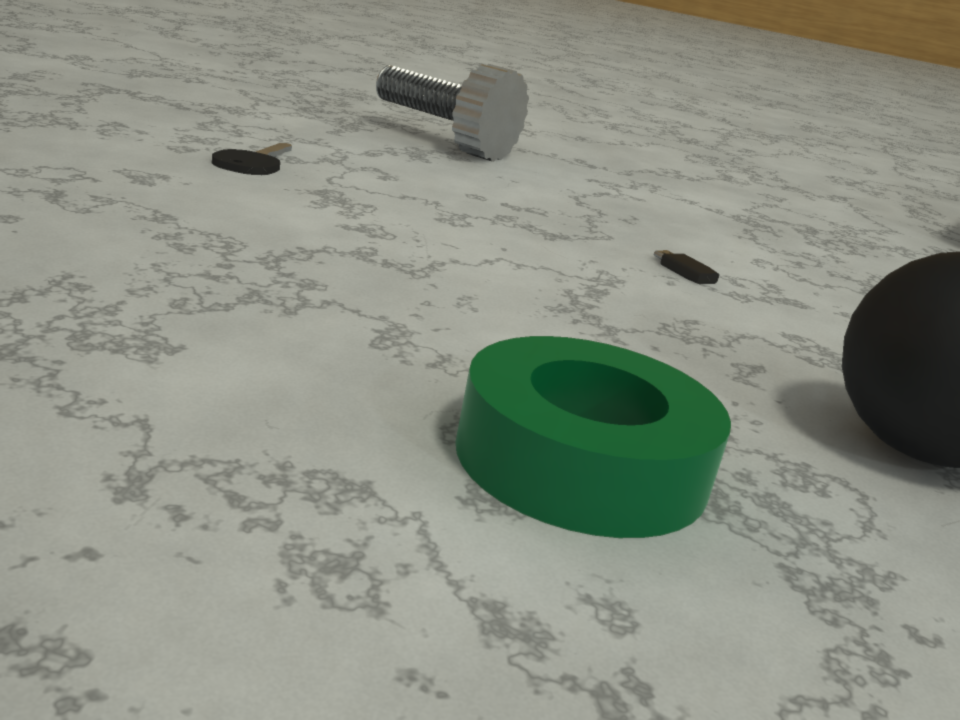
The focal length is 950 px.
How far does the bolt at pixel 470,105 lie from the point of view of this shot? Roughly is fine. About 0.49 m from the camera.
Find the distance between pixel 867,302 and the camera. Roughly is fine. It's about 0.25 m away.
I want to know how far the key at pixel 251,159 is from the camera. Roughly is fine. About 0.41 m from the camera.
